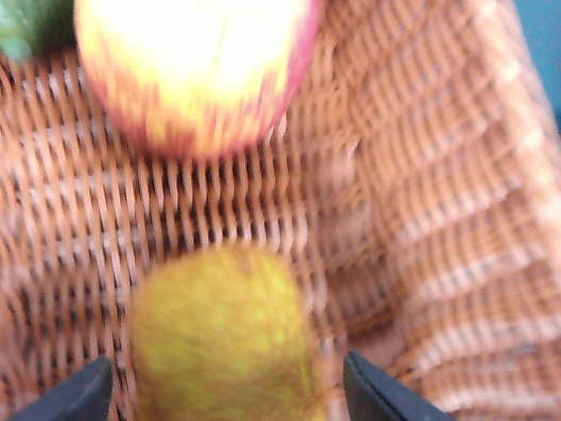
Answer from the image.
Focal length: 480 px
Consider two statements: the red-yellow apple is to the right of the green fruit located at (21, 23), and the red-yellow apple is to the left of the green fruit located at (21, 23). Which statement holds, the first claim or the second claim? the first claim
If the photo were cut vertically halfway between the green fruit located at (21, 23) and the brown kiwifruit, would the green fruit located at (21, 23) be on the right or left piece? left
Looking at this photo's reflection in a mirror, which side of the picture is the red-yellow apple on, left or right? right
